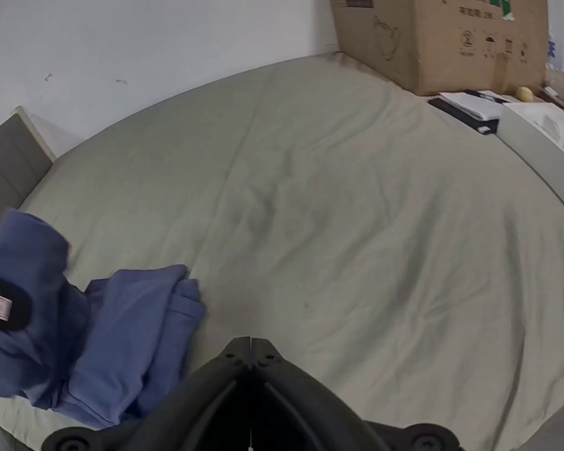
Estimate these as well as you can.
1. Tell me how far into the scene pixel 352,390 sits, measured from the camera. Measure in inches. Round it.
About 7 inches.
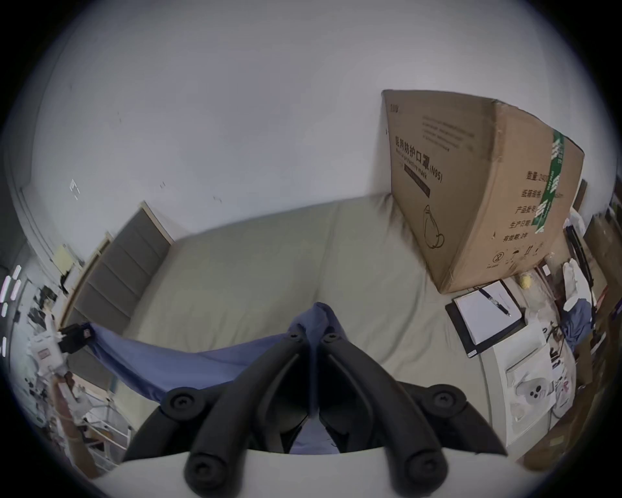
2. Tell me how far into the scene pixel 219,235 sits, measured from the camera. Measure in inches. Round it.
About 38 inches.
